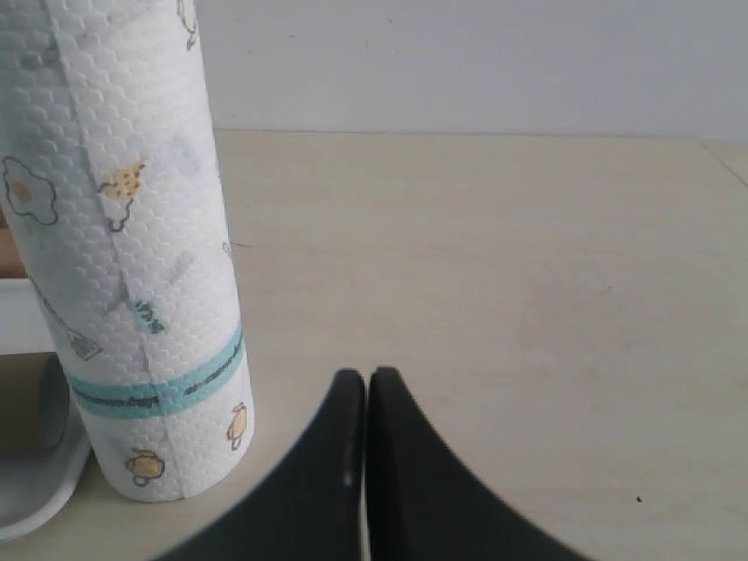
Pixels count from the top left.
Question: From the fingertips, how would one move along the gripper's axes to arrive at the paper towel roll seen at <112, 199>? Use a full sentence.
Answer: From the current fingertip position, the paper towel roll seen at <112, 199> is reached by moving 8.8 centimeters to the left, 2.0 centimeters up and 9.5 centimeters forward.

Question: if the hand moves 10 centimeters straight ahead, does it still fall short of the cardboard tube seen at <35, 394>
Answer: yes

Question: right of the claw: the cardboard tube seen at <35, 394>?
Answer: no

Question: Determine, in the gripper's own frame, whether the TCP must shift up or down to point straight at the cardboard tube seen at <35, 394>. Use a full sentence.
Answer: For pointing at the cardboard tube seen at <35, 394>, the required vertical shift in gripper coordinates is down.

